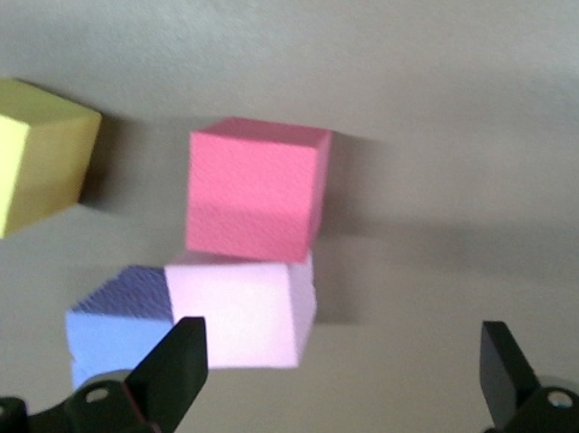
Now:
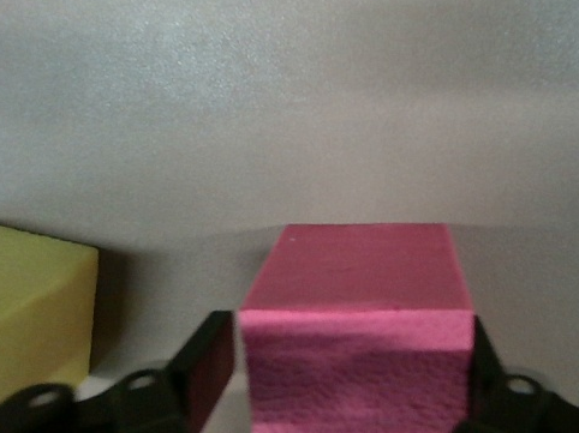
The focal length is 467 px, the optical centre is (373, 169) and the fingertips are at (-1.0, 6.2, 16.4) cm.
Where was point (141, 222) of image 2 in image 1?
[133, 100]
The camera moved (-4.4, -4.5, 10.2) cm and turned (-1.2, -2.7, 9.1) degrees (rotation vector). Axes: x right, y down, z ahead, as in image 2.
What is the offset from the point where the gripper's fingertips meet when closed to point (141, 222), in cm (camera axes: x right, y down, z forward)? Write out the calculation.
Same point in image 1: (133, 100)
Lens distortion: small
Corrected for the turn = (133, 100) rotated by (1.2, 2.7, -9.1) degrees = (151, 128)
Shift in y = 128 - 222 = -94 px
Pixels from centre = 128 - 169 = -41 px
Depth = (focal length * move down - pixels from centre * move ahead) / shift = (467 * (-4.5) - (-41) * 10.2) / (-94) = (-2101.5 - (-418.2)) / (-94) = -1683.3 / (-94) = 17.9 cm
Right of the camera = (x - centre x) * depth / focal length = (141 - 373) * 17.9 / 467 = -8.9 cm
Down from the camera = (y - centre y) * depth / focal length = (222 - 169) * 17.9 / 467 = 2.0 cm
From the fingertips = (right, down, depth) - fingertips = (-8.9, 2.0, 17.9) - (-1.0, 6.2, 16.4) = (-7.9, -4.2, 1.5) cm
Would the fingertips close on that exact spot? no
